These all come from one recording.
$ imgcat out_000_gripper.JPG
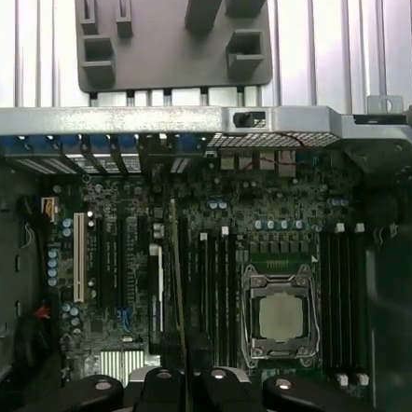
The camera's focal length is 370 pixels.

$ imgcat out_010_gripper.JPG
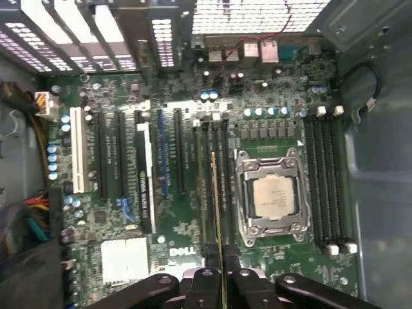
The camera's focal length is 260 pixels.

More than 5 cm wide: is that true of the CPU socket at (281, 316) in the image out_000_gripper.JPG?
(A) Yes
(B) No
(A)
